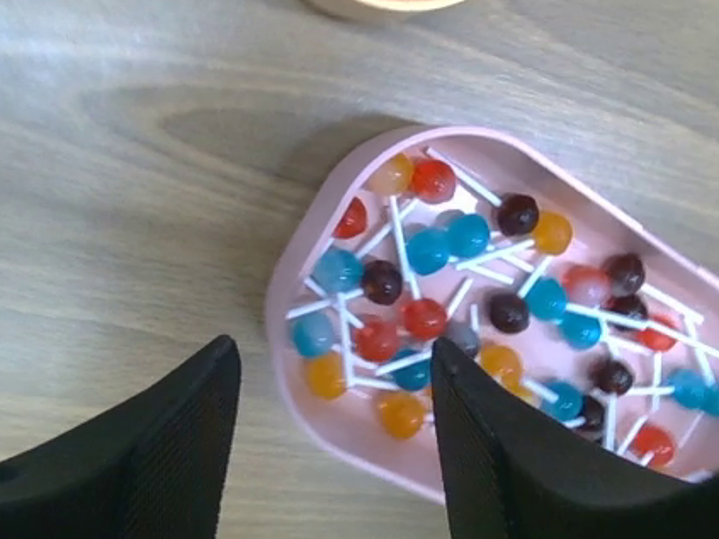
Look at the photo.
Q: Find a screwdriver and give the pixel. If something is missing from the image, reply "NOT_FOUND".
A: NOT_FOUND
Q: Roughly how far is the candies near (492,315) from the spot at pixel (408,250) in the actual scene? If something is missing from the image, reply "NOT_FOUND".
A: 3.7 centimeters
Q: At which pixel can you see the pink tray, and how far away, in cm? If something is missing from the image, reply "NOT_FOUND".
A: (611,218), 21.5 centimeters
